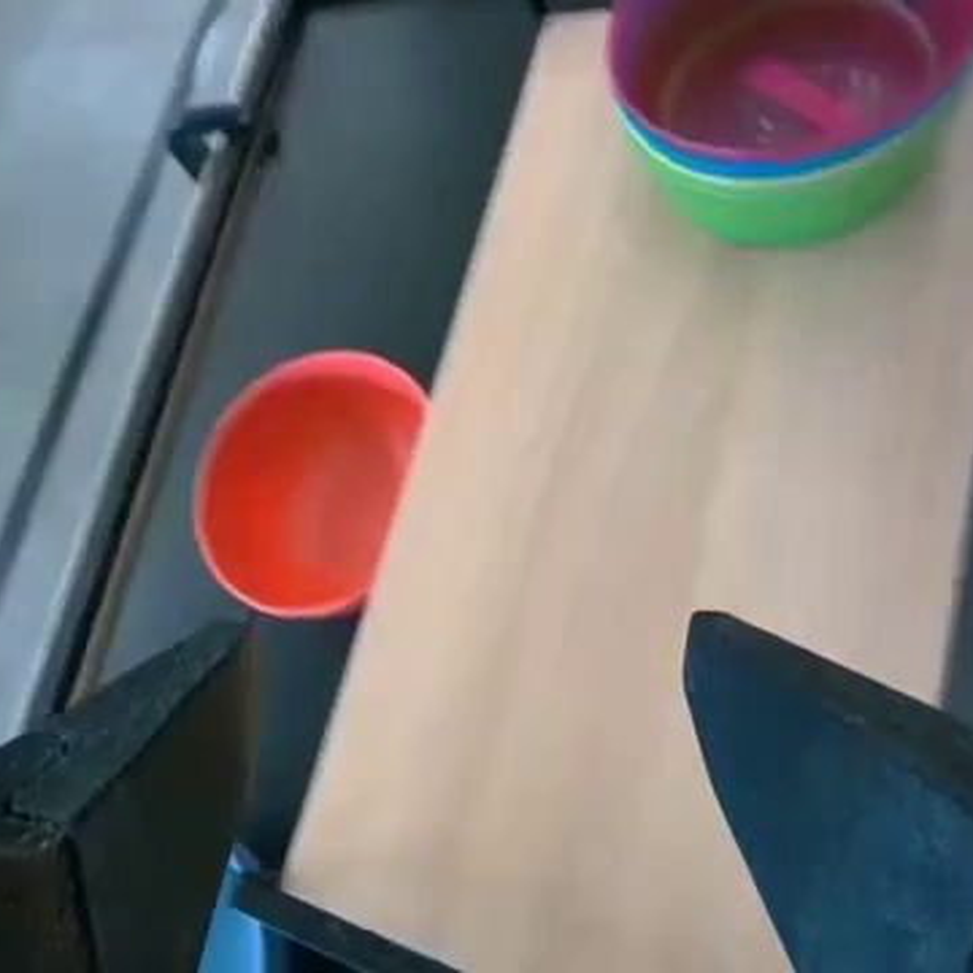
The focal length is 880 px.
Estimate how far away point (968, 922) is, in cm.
6.1
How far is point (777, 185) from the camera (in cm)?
29.1
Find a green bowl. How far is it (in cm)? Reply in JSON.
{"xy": [795, 212], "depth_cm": 30.3}
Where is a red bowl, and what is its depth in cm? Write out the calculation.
Position in the image: (309, 455)
Edges: (257, 610), (340, 353)
Size in the image = √((340 − 257)² + (610 − 353)²) = 270 px
True size ≈ 15.4 cm
Distance from the camera = focal length × true size / size in the image = 880 × 15.4 / 270 = 50.2 cm
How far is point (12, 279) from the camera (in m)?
2.14
